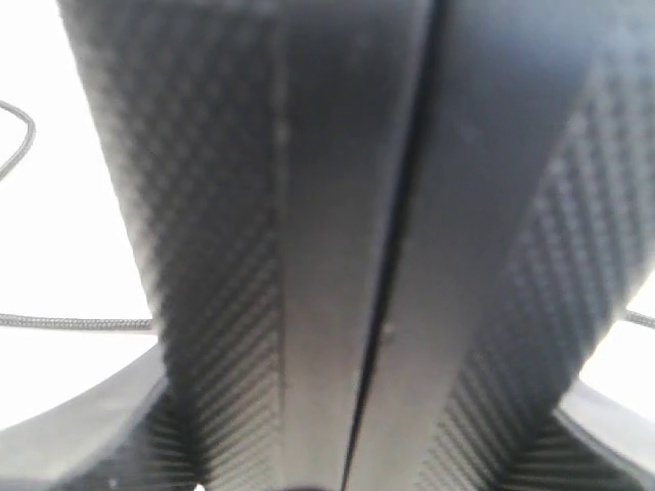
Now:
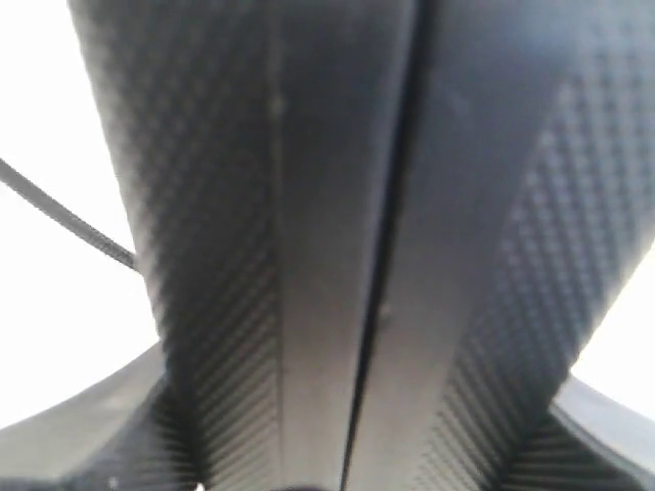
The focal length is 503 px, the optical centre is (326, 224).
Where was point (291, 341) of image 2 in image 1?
moved
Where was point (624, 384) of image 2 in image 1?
[649, 282]
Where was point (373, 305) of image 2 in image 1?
moved
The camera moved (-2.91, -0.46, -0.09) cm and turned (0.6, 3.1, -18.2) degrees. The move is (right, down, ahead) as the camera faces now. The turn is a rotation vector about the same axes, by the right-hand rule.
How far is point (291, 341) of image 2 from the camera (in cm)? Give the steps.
Match in image 1: it moved, so can't triangulate
Depth ~ 6.9 cm
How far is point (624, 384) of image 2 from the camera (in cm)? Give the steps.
Match in image 1: (649, 282)
Lens distortion: small
Corrected for the turn = (649, 282) rotated by (-0.6, -3.1, 18.2) degrees = (579, 376)
Parallax in x = 579 - 624 = -45 px
Pixels from centre = 579 - 326 = 253 px
Depth = (focal length * move right - pixels from centre * move ahead) / parallax = (503 * (-2.91) - 253 * (-0.09)) / (-45) = (-1463.73 - (-22.77)) / (-45) = -1440.96 / (-45) = 32.0 cm
